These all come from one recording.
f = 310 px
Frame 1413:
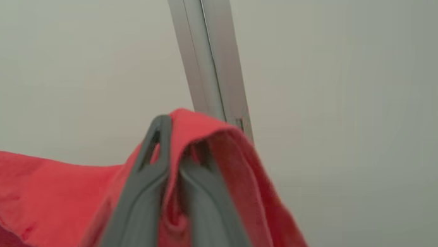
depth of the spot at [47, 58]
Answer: That's 0.400 metres.
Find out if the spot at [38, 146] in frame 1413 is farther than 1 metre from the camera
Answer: nope
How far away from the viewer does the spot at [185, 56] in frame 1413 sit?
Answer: Roughly 0.374 metres.
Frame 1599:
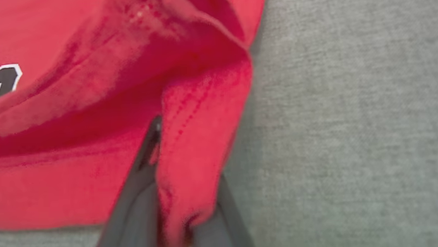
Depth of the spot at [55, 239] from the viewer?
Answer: It's 0.127 metres away.
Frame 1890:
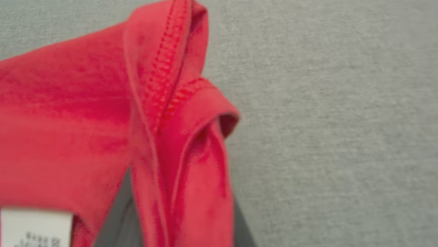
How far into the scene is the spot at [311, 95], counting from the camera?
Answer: 0.160 metres.
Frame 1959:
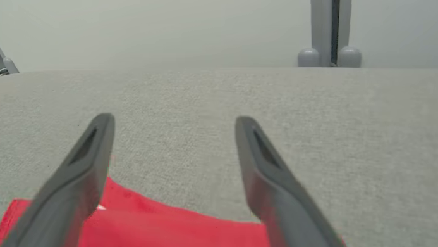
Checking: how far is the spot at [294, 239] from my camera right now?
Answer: Looks like 0.071 metres.
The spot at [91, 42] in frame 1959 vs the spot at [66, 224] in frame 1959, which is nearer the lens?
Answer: The spot at [66, 224] in frame 1959 is nearer.
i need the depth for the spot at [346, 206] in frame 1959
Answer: That's 0.199 metres.
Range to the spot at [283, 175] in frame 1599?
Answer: The depth is 0.113 metres.
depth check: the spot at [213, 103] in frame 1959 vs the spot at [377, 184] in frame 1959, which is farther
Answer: Looks like the spot at [213, 103] in frame 1959.
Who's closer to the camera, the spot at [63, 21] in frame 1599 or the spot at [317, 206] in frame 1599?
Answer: Closer: the spot at [317, 206] in frame 1599
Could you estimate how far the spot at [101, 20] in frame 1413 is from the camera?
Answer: Roughly 0.370 metres from the viewpoint.
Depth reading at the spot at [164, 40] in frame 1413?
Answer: Somewhere near 0.369 metres.
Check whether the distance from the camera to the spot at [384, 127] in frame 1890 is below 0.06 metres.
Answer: nope
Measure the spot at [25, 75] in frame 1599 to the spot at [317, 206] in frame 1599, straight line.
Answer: Around 0.162 metres.
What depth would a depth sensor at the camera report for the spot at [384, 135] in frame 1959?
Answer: Close to 0.244 metres.
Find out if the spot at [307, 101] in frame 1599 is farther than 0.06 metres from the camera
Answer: yep
